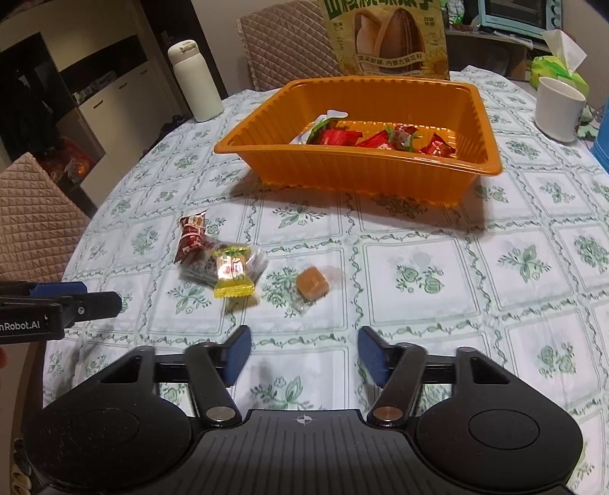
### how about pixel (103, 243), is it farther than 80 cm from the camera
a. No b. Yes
a.

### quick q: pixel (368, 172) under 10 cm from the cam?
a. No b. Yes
a.

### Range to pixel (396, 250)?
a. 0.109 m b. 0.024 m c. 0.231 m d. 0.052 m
c.

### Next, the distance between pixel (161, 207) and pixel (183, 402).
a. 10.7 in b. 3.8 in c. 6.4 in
a.

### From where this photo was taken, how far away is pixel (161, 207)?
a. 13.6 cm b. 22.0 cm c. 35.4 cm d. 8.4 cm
c.

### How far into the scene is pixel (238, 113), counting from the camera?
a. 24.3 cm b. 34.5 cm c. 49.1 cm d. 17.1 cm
c.

